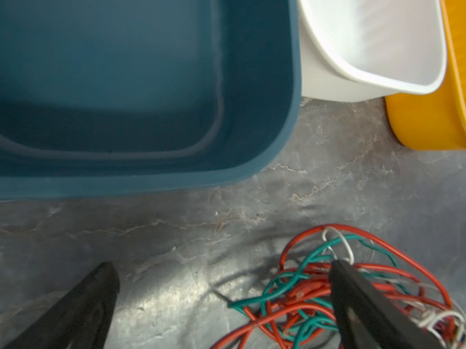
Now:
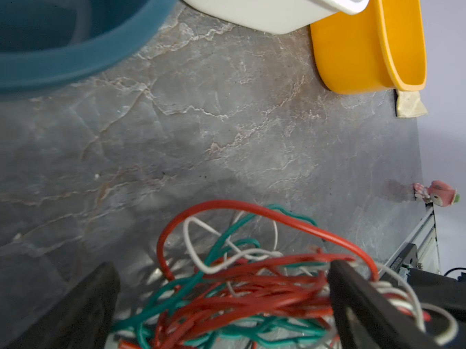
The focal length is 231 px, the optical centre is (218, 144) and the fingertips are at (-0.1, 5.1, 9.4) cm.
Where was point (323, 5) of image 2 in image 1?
[392, 91]
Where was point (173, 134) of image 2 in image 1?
[265, 186]
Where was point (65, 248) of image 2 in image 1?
[197, 260]
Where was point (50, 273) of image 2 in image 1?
[188, 275]
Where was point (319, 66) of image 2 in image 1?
[392, 124]
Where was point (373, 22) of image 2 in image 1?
[449, 94]
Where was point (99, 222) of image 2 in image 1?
[216, 246]
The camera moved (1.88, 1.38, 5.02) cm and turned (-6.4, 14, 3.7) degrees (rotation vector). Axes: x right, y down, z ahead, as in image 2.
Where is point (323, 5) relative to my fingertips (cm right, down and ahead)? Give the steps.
In image 1: (392, 91)
Lens distortion: small, but non-square pixels can throw off triangulation
Depth ≈ 13.9 cm
Right of the camera ≈ 6.3 cm
Down from the camera ≈ -7.8 cm
From the fingertips = (right, down, depth) - fingertips = (6.3, -7.8, 13.9) - (-0.1, 5.1, 9.4) = (6.4, -12.9, 4.5) cm
If I closed now, would that point be between the fingertips? no
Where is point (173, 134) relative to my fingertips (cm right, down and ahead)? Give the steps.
In image 1: (265, 186)
Lens distortion: small
With the camera's turn undone = (265, 186) rotated by (6.4, -14, -3.7) degrees = (209, 158)
Disparity in x = 209 - 173 = 36 px
Pixels from centre = 209 - 218 = -9 px
Depth = (focal length · move right - pixels from centre · move ahead) / disparity = (231 · 1.88 - (-9) · 5.02) / 36 = (434.28 - (-45.18)) / 36 = 479.46 / 36 = 13.3 cm
Right of the camera = (x - centre x) · depth / focal length = (173 - 218) · 13.3 / 231 = -2.6 cm
Down from the camera = (y - centre y) · depth / focal length = (134 - 144) · 13.3 / 231 = -0.6 cm
From the fingertips = (right, down, depth) - fingertips = (-2.6, -0.6, 13.3) - (-0.1, 5.1, 9.4) = (-2.5, -5.7, 3.9) cm
If I closed now, would that point be between the fingertips? no
